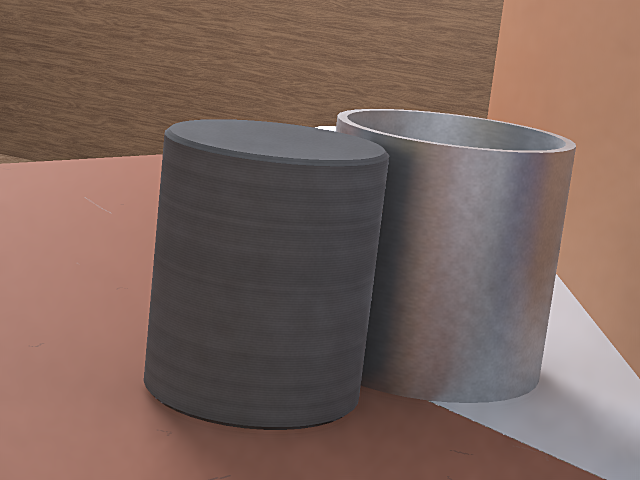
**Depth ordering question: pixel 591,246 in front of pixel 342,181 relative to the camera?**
nope

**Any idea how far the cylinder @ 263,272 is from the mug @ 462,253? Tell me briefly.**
Roughly 7 centimeters.

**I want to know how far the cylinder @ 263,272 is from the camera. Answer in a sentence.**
It's 34 centimeters away.

